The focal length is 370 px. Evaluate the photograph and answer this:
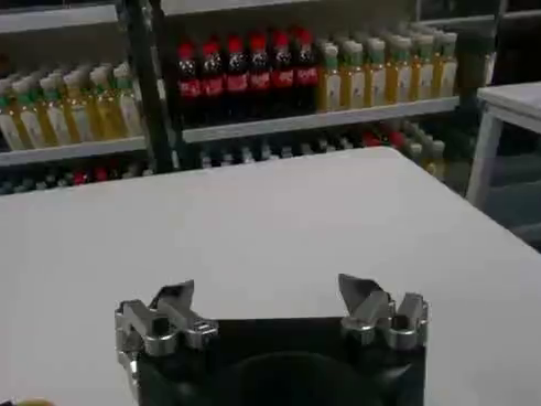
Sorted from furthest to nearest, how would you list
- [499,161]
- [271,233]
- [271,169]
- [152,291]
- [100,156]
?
[499,161]
[100,156]
[271,169]
[271,233]
[152,291]

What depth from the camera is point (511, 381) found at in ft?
0.871

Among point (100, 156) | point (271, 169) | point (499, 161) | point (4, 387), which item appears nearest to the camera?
point (4, 387)

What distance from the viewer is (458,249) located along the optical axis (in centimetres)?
40.9

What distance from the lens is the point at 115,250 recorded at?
1.482 feet

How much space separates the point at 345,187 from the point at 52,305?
1.359ft

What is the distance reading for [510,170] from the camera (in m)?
2.242

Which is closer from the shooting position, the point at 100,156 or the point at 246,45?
the point at 246,45

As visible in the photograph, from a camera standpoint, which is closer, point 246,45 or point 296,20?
point 246,45

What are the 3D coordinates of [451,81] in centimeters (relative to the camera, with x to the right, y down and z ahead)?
(56.8, -38.2, 116.6)

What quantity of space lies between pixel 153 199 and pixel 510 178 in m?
2.324

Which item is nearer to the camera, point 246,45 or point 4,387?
point 4,387

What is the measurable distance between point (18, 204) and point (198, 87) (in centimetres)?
63.6

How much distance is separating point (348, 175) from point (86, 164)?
1.020m

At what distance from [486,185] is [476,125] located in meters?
0.211

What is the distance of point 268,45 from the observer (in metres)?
1.096

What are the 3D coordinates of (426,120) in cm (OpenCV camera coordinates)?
(59.1, -31.0, 139.9)

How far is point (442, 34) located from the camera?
1125 mm

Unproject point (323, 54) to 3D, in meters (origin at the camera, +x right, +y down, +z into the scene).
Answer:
(0.158, -0.445, 1.108)

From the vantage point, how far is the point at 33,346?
32.0cm

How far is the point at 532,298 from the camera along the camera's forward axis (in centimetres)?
33.6

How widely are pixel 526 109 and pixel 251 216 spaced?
2.559 feet

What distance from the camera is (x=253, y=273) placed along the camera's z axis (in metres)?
0.396
